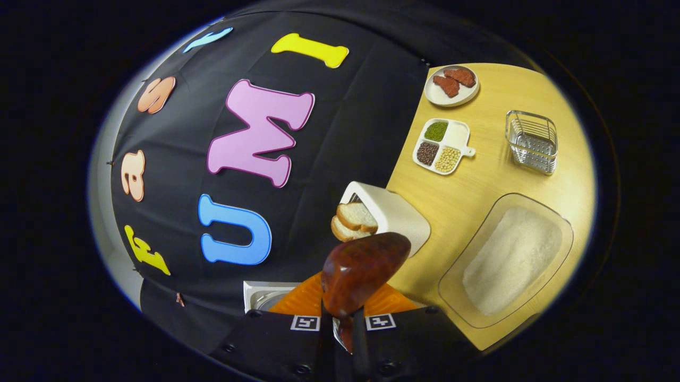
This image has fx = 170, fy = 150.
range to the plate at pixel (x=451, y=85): 306 millimeters
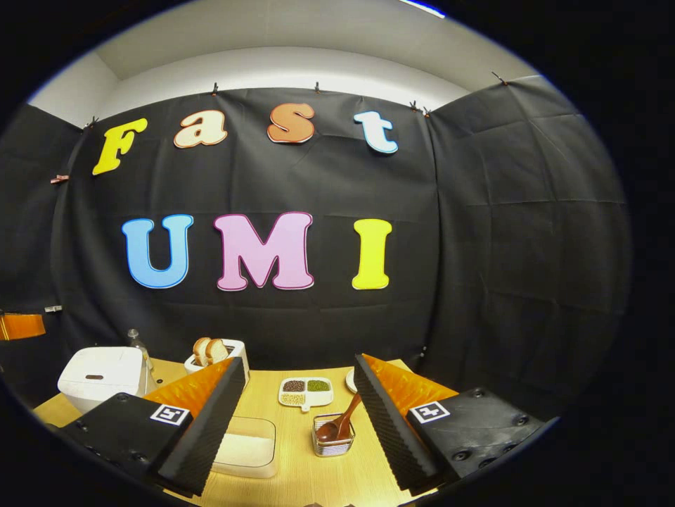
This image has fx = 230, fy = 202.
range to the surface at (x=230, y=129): 727 millimeters
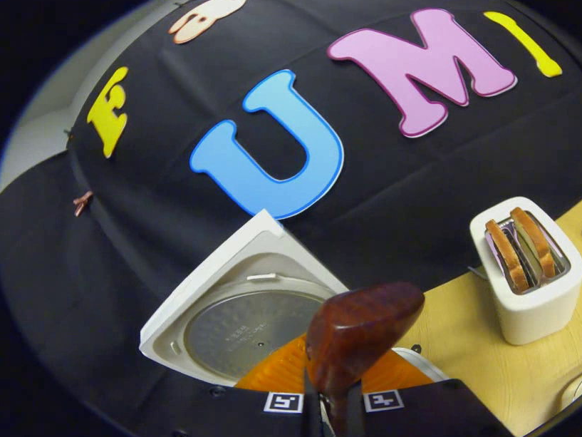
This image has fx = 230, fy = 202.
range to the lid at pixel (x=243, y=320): 184 millimeters
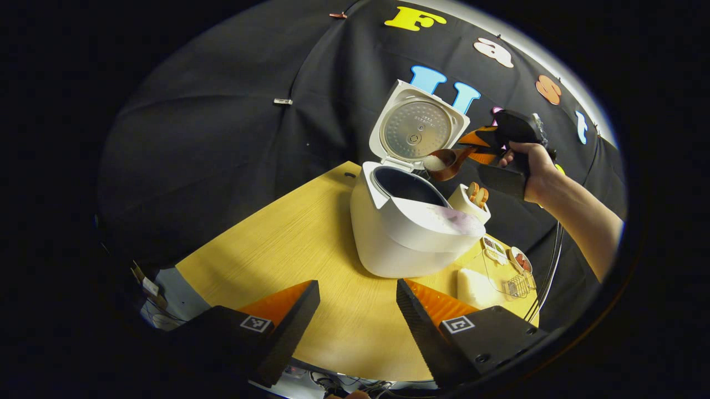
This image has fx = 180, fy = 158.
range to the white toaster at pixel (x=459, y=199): 517 millimeters
